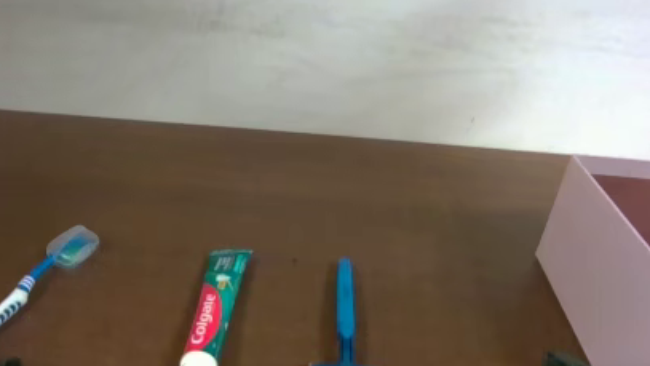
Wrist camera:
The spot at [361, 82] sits 600 mm from the camera.
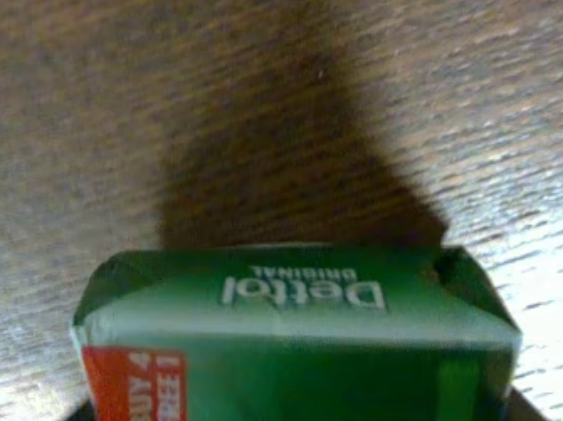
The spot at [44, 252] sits 91 mm from the camera.
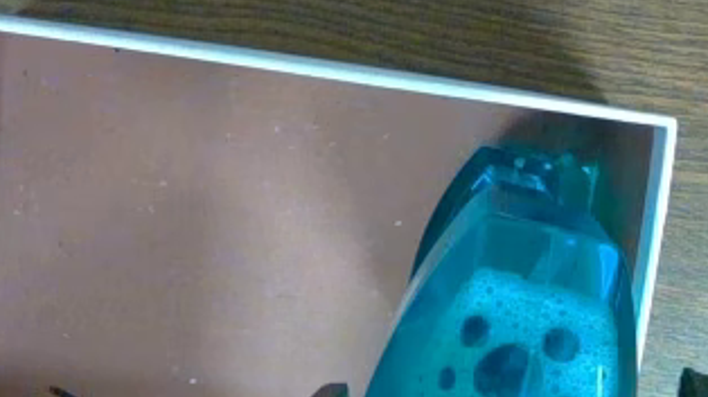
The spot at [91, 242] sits 255 mm from the camera.
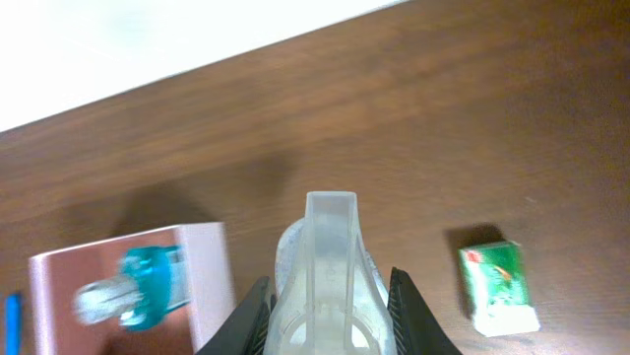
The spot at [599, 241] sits 333 mm from the camera.
